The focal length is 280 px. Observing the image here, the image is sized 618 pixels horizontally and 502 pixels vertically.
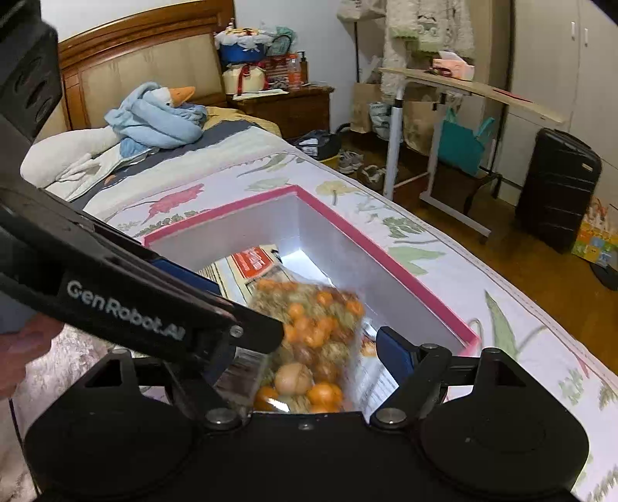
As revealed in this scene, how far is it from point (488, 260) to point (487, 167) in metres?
0.592

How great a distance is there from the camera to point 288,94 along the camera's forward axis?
3.436 ft

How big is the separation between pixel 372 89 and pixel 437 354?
1695mm

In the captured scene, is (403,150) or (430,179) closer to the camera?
(430,179)

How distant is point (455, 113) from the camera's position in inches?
49.15

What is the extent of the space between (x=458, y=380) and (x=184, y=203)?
598 mm

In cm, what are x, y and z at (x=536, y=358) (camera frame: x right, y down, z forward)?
(28.0, 11.1, 25.4)

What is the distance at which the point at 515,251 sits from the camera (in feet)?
3.384

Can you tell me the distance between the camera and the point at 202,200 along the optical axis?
56.5 cm

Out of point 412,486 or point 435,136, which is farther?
point 435,136

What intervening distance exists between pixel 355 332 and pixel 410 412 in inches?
5.62

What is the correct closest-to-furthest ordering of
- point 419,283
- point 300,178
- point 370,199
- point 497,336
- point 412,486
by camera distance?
1. point 412,486
2. point 419,283
3. point 497,336
4. point 370,199
5. point 300,178

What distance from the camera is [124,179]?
0.697 metres

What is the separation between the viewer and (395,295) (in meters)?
0.263

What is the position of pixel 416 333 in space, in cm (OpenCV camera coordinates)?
(10.3, 6.1, 25.0)

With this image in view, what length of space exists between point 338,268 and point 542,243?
1.334 metres

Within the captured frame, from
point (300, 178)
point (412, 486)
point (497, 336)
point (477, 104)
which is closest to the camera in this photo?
point (412, 486)

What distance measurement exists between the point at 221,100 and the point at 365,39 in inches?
40.04

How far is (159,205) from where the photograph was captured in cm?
57.2

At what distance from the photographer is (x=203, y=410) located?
5.6cm

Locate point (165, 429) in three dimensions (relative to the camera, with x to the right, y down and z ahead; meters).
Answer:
(-0.028, 0.033, 0.046)

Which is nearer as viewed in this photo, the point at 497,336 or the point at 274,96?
the point at 497,336

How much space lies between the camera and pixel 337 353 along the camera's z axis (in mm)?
177
